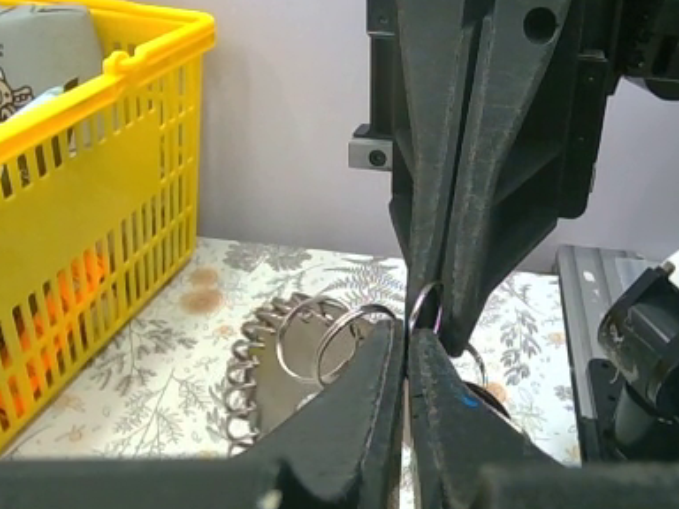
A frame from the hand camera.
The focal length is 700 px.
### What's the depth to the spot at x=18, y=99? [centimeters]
58.8 centimeters

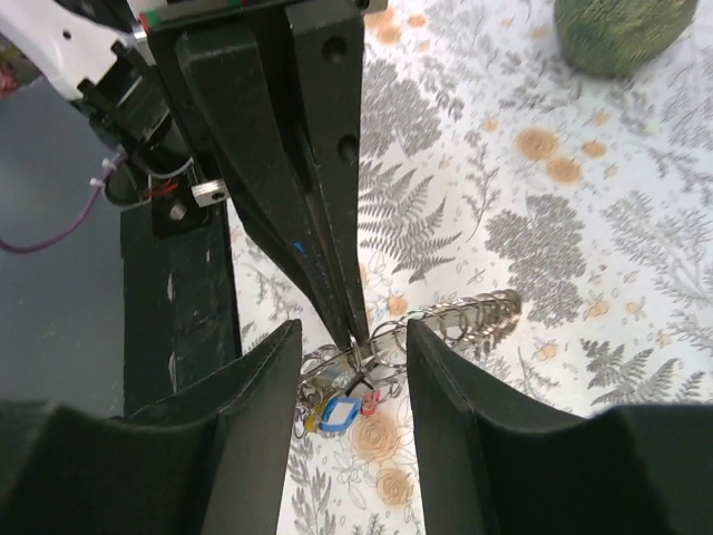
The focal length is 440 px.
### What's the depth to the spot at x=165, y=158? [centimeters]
48.2 centimeters

